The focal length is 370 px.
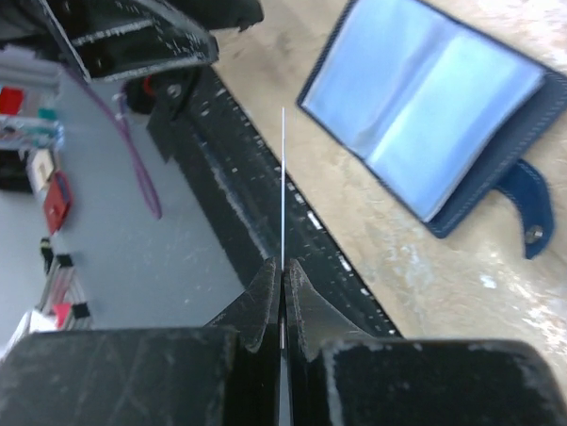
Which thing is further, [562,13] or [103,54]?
[103,54]

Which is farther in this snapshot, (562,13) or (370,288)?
(370,288)

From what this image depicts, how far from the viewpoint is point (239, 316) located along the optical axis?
0.084 metres

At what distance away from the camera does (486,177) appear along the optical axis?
0.653 ft

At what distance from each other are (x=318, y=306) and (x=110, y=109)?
54.3 centimetres

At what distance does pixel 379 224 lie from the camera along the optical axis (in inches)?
10.30

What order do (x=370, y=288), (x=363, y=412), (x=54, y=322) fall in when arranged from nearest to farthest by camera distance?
(x=363, y=412), (x=370, y=288), (x=54, y=322)

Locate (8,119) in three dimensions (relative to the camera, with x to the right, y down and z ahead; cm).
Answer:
(-46.5, -15.8, 62.5)

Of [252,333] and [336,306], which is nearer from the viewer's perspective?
[252,333]

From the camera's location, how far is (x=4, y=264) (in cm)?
228.7

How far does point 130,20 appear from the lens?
0.646ft

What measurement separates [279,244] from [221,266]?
83 mm

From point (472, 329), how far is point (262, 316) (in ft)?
0.621

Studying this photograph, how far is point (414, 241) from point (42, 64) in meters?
0.725

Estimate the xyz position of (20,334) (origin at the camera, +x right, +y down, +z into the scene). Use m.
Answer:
(-0.567, 0.261, 0.788)

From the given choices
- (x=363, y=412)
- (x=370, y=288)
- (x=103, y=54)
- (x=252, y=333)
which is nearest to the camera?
(x=363, y=412)

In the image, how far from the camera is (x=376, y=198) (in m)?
0.262

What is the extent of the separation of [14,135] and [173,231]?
0.409m

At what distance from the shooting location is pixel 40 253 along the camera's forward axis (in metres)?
2.432

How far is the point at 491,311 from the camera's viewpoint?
21.5cm

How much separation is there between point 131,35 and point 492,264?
241 mm

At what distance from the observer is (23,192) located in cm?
257.9

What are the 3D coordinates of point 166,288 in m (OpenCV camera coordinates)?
(-0.146, 0.094, 0.460)
